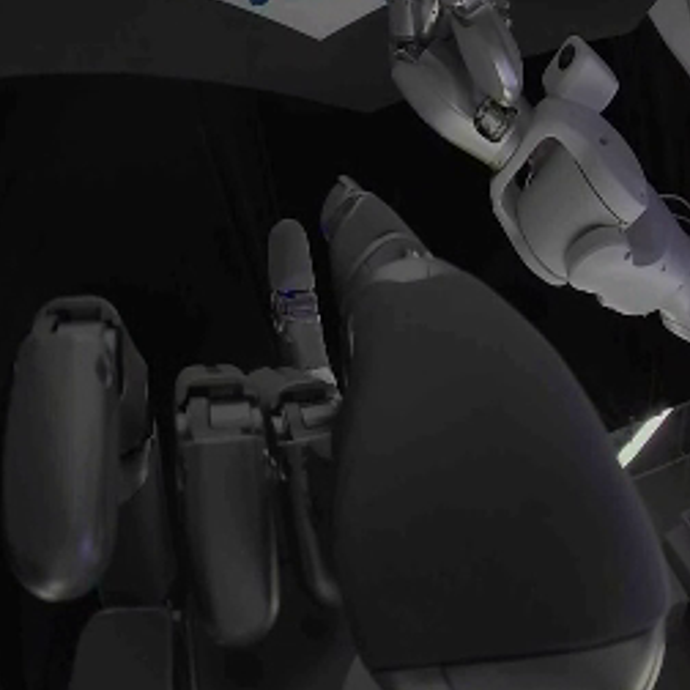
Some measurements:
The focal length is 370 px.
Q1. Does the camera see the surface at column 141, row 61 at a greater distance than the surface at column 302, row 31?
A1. no

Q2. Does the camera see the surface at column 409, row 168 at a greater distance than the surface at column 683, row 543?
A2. no

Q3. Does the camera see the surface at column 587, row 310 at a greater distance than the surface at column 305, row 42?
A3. yes

